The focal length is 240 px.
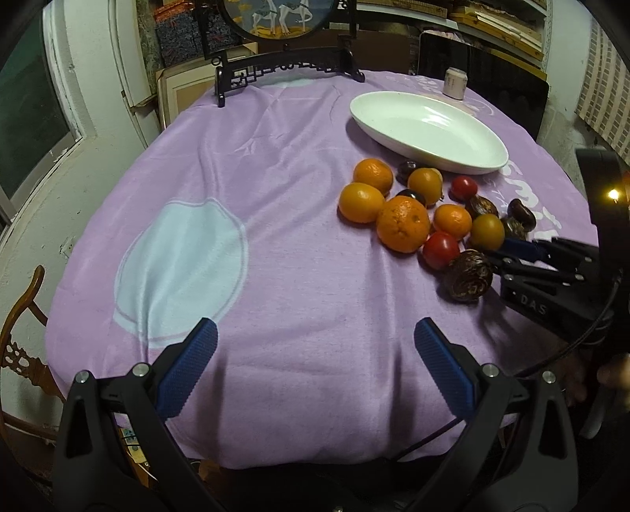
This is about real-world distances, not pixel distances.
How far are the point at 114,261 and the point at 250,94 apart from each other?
0.475 meters

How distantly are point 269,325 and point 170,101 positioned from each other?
1.539 m

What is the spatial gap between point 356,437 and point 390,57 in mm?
1445

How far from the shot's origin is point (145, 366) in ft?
0.205

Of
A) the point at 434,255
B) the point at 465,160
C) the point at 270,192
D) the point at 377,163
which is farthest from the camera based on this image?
the point at 465,160

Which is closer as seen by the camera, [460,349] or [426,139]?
[460,349]

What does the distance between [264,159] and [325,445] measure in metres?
0.291

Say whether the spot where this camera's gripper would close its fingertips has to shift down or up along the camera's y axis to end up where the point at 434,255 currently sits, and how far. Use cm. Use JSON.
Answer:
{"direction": "up", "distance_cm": 3.1}

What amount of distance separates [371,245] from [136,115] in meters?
1.534

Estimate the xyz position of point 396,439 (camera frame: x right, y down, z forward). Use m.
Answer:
(0.048, 0.111, 0.104)

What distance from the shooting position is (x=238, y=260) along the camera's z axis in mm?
188

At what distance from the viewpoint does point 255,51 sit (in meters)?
0.919

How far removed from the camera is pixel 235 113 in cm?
40.2

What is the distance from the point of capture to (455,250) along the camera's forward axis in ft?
0.547

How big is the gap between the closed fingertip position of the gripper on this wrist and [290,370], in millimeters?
41

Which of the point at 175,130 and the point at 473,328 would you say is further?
the point at 175,130

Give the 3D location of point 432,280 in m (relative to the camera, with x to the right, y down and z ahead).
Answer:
(0.093, 0.024, 0.173)

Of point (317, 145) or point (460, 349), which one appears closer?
point (460, 349)

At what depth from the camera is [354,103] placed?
1.043 feet

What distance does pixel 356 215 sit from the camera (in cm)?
19.9

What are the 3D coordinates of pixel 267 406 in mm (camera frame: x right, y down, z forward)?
(-28, 93, 120)

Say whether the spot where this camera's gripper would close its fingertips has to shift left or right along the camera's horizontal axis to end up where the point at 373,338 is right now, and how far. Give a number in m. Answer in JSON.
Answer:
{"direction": "right", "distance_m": 0.038}

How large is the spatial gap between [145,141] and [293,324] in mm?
1551

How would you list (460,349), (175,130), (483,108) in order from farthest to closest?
(483,108) → (175,130) → (460,349)

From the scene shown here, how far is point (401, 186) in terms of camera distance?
0.801 ft

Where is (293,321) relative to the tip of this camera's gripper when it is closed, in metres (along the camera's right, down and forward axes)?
(-0.014, 0.013, 0.027)

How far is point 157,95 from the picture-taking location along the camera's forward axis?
1005 millimetres
